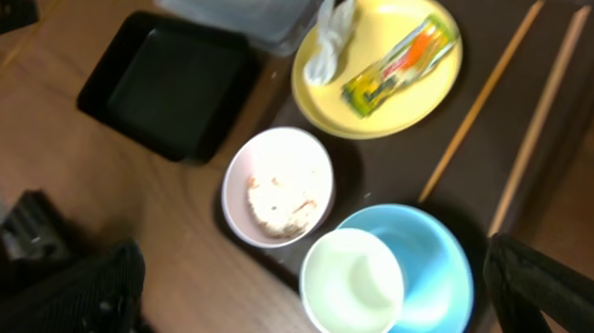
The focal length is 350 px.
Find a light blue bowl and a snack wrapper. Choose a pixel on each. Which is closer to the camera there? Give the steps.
Light blue bowl: at (425, 248), depth ≈ 30.1 cm
Snack wrapper: at (411, 59), depth ≈ 37.3 cm
Comparison: 30.1 < 37.3
Closer to the camera: light blue bowl
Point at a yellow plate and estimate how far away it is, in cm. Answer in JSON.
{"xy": [392, 11], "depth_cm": 40.5}
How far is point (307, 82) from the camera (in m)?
0.412
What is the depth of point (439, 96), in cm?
34.4
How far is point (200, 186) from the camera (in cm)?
43.4
